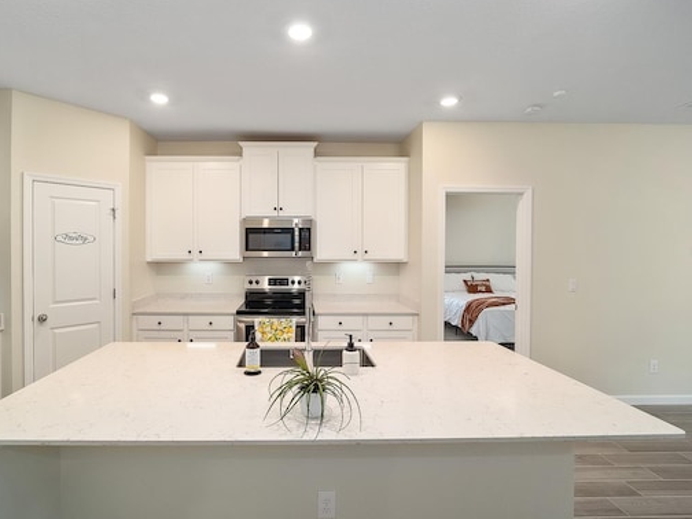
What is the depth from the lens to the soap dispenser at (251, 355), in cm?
198.6
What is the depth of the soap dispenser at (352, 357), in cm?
197.6
